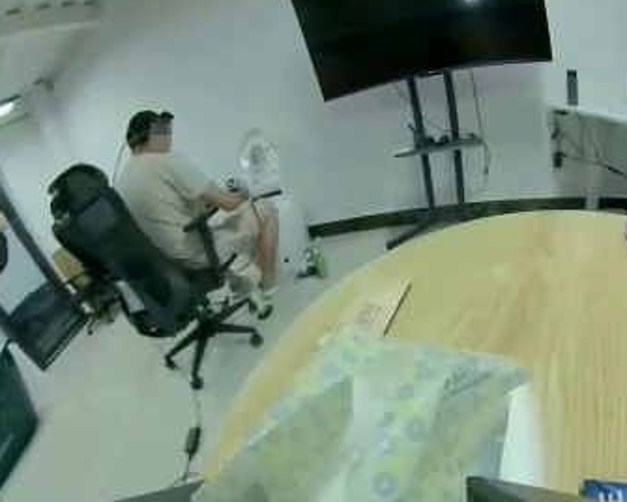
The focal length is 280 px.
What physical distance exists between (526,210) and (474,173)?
28.98 inches

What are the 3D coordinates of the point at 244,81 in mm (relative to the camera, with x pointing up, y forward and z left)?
(1967, 3241, 809)

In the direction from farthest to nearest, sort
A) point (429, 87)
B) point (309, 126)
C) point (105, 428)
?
point (309, 126) > point (429, 87) > point (105, 428)

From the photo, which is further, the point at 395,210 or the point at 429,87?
the point at 395,210

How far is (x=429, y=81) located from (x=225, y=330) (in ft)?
9.398

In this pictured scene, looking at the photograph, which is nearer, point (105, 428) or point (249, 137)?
point (105, 428)

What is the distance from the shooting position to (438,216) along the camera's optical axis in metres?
2.888

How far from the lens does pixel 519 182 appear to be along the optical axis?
262.9cm

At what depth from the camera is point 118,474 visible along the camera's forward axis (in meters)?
1.392

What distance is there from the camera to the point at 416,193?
3.149 metres

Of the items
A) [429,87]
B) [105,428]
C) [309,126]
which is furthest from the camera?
[309,126]

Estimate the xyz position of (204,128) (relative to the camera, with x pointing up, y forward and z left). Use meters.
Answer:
(1.603, 3.657, 1.382)

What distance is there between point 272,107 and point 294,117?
0.287m

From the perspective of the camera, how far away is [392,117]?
2.886m

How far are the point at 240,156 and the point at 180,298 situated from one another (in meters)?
2.504

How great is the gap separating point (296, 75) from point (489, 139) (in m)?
2.084

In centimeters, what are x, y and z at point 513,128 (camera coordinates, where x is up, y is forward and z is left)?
(134.4, 244.8, -190.1)

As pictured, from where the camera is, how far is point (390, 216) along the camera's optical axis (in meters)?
3.368

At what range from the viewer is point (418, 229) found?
107.67 inches

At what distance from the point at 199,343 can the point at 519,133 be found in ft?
11.462

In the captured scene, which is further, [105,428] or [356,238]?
[356,238]

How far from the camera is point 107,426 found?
1.858 metres

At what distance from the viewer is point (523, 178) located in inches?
102.26
